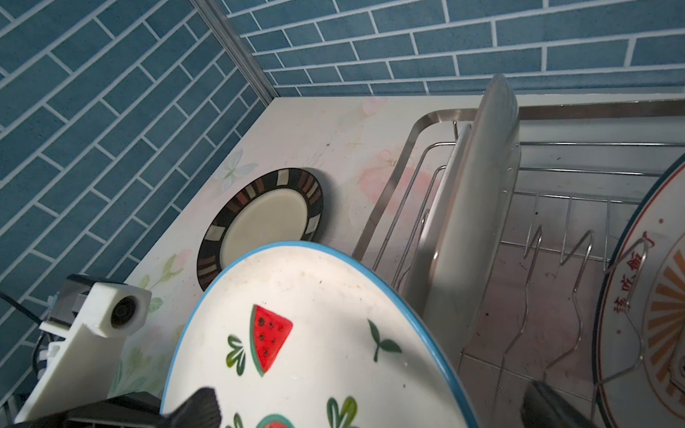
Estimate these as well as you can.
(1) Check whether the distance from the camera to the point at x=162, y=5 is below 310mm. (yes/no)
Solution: no
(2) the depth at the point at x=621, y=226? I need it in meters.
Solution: Looks like 0.281m.
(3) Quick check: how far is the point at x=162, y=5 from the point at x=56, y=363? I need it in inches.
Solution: Best guess: 26.4in.
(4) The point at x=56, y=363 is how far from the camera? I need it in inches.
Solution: Estimated at 7.5in.
